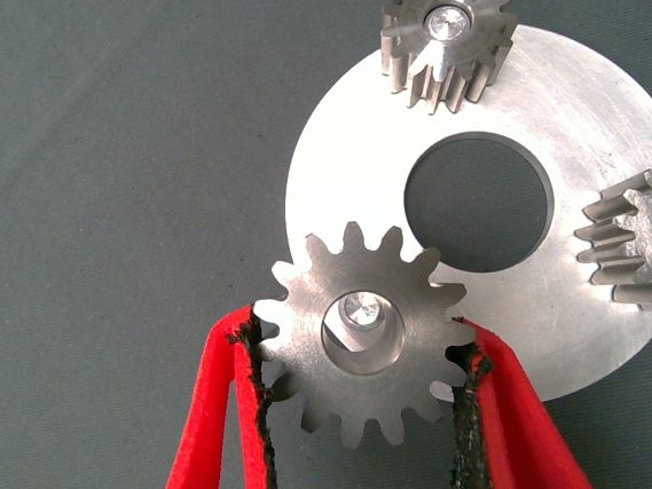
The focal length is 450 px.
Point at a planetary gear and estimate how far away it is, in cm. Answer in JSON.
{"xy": [627, 234], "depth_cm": 12.4}
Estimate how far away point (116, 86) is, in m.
0.19
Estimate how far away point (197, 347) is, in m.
0.17
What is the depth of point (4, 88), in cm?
20.0
